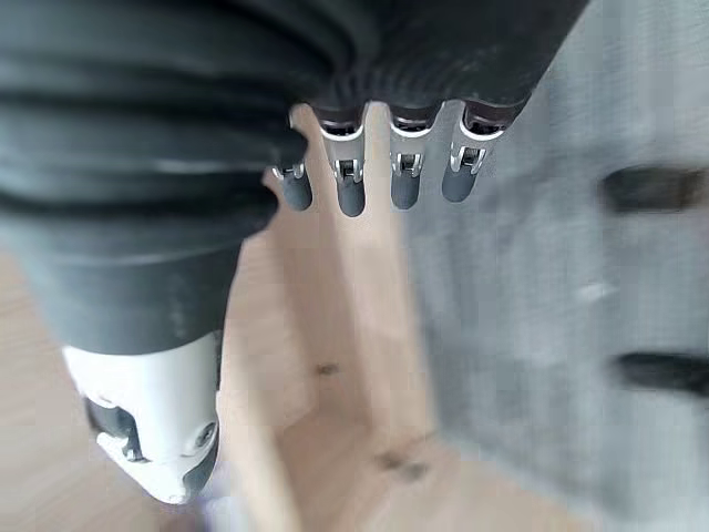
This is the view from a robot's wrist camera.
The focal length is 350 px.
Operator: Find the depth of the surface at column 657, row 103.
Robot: 46.3 cm.
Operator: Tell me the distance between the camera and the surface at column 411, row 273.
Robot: 73.0 cm.
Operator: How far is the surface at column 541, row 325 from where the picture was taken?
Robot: 63.9 cm.
